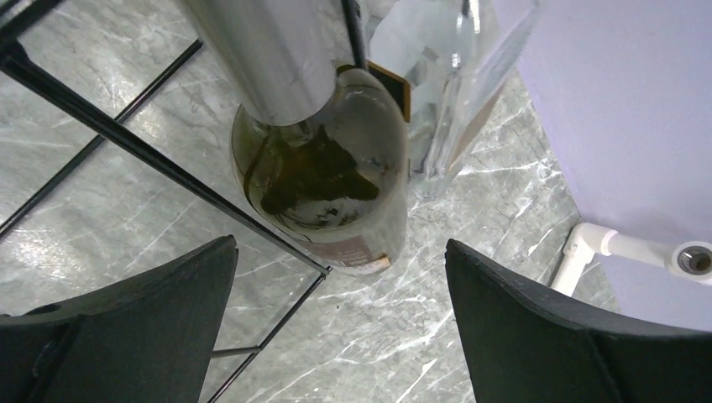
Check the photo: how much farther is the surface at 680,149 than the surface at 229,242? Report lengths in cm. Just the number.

18.0

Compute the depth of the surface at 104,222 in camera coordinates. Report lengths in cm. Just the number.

25.5

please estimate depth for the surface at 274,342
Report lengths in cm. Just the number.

32.9

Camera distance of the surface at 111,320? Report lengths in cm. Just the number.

7.3

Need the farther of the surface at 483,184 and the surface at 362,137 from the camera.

surface at 483,184

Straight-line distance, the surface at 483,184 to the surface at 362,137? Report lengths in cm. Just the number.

30.0

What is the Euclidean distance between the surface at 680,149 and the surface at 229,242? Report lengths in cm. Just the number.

39.2

